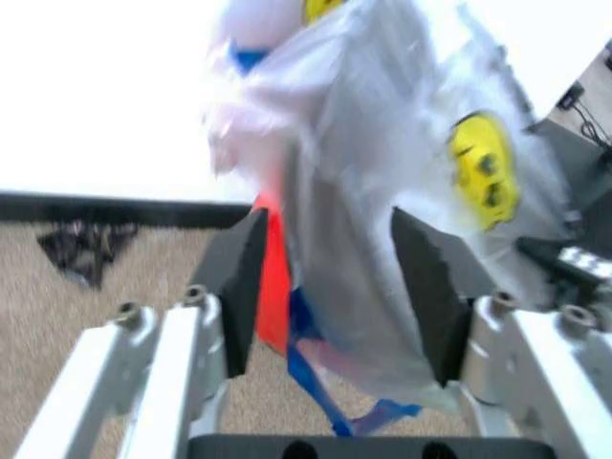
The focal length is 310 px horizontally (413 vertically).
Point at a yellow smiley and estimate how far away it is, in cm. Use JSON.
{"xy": [481, 150], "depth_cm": 23.9}
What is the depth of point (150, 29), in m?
0.342
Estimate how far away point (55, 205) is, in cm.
46.3
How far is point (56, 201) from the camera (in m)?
0.458
